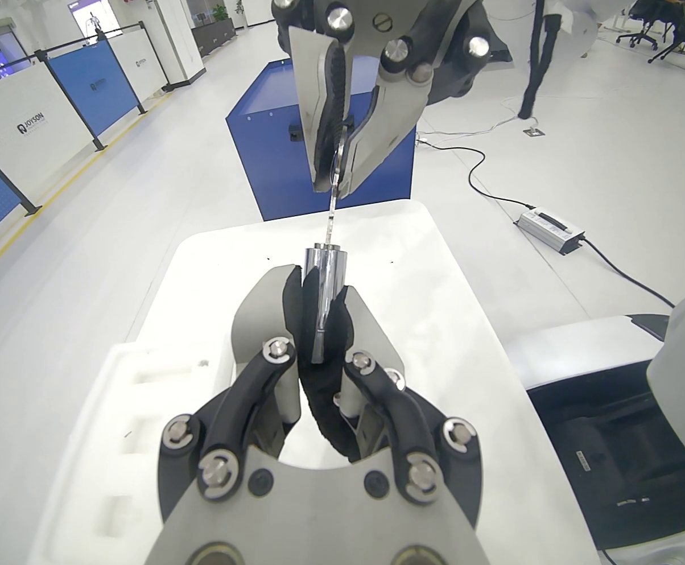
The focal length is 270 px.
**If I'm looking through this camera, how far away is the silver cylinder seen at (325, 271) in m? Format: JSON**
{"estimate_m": 0.11}

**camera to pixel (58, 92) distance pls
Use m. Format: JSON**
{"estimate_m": 2.55}

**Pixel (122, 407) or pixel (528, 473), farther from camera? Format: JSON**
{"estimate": "pixel (122, 407)"}

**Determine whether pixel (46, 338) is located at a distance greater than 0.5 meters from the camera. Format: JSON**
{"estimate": true}

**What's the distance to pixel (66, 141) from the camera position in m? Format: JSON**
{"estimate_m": 2.66}

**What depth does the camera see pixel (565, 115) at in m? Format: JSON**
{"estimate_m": 2.36}

